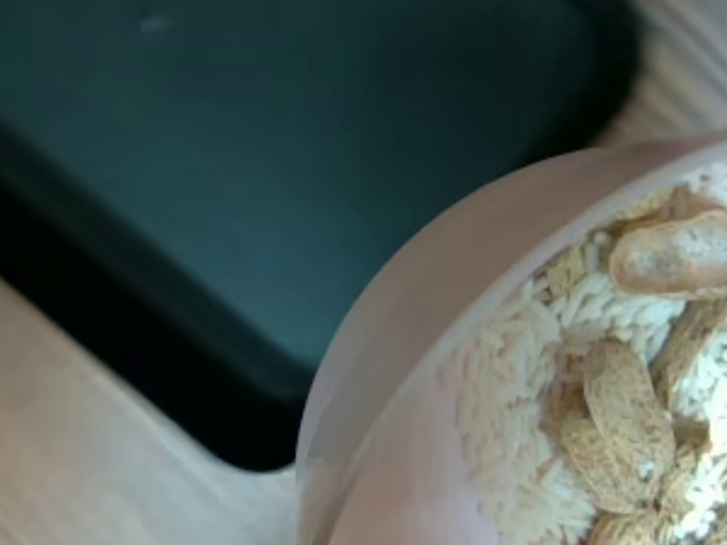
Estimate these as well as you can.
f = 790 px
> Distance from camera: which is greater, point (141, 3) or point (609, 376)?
Depth comparison of point (141, 3) and point (609, 376): the farther is point (141, 3).
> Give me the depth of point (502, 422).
The estimated depth of point (502, 422) from the camera is 13.5 cm.
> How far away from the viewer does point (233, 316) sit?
The camera is separated from point (233, 316) by 28.8 cm.
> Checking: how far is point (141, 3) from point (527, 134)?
The real-world distance between point (141, 3) and point (527, 134) is approximately 13.3 cm.
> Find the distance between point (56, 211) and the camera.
Point (56, 211) is at a depth of 29.0 cm.
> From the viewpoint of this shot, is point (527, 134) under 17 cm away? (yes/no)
no
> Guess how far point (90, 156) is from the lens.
The z-distance from the camera to point (90, 156) is 28.1 cm.
